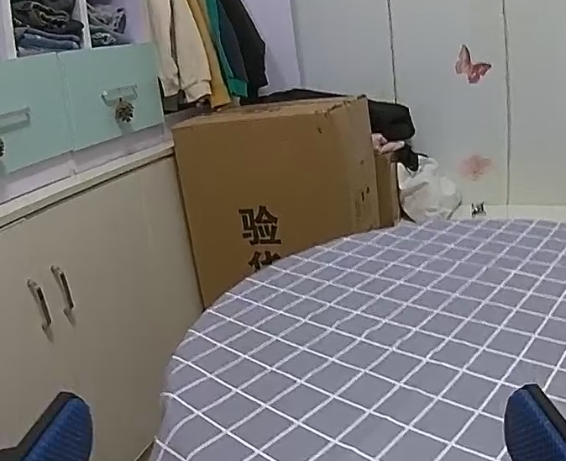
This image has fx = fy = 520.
the point at <271, 393> distance to camera	0.38 metres
farther from lens, the point at <468, 176> or the point at <528, 19>	The point at <468, 176>
nearest pick (the point at <172, 312>, the point at <369, 18>)	The point at <172, 312>
viewer distance to the point at <153, 409>	1.26 metres
the point at <449, 179> z-depth	1.71 metres
Distance (the point at <468, 176>, the point at <271, 393>)	1.56 metres
the point at <369, 18> / the point at <153, 409> distance	1.43 metres
3D distance between the point at <172, 312> and the point at <449, 179>	1.01 metres
